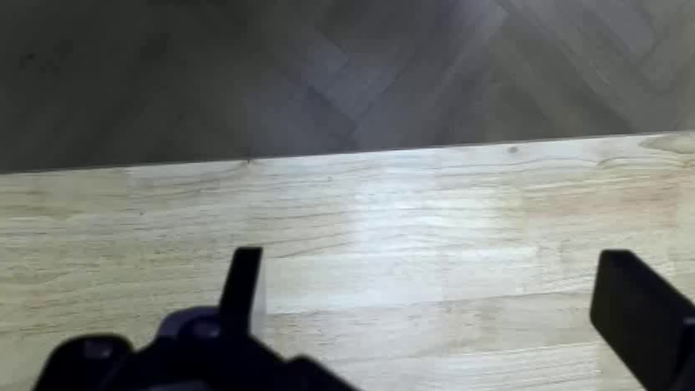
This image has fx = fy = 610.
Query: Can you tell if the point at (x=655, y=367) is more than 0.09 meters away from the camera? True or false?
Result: true
